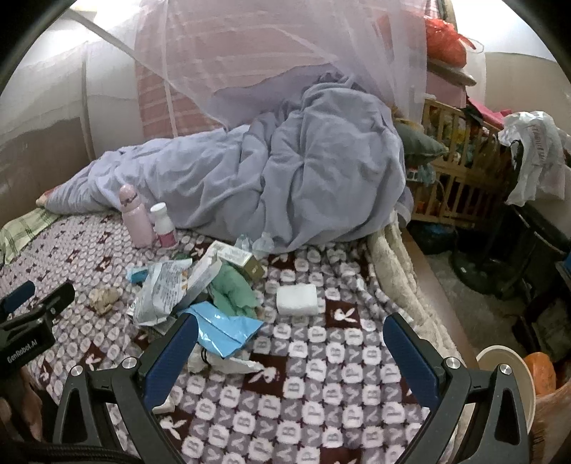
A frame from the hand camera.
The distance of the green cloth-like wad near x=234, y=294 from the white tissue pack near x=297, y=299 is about 92 mm.
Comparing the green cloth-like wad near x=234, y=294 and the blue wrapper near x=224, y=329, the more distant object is the green cloth-like wad.
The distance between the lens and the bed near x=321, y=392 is 211 mm.
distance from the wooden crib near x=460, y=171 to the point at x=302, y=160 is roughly 952 mm
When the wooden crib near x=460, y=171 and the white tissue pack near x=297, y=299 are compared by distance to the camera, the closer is the white tissue pack.
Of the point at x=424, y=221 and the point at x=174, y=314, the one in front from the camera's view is the point at x=174, y=314.
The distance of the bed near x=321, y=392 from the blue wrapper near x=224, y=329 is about 137 mm.
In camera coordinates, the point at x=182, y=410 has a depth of 190 mm.
